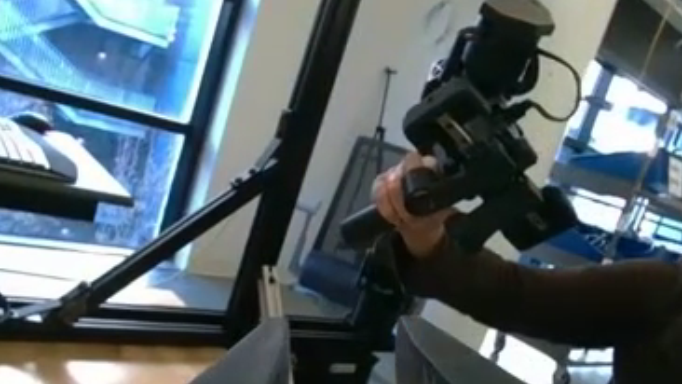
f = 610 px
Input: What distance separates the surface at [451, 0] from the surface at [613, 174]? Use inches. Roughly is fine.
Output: 50 in.
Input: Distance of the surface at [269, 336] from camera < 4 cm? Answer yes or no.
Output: No.
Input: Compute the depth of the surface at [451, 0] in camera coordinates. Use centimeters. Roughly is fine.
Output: 330 cm.
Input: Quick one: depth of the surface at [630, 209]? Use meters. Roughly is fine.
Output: 3.33 m.
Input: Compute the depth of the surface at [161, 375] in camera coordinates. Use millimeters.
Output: 592 mm.
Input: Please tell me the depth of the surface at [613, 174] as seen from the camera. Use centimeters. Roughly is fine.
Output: 339 cm.
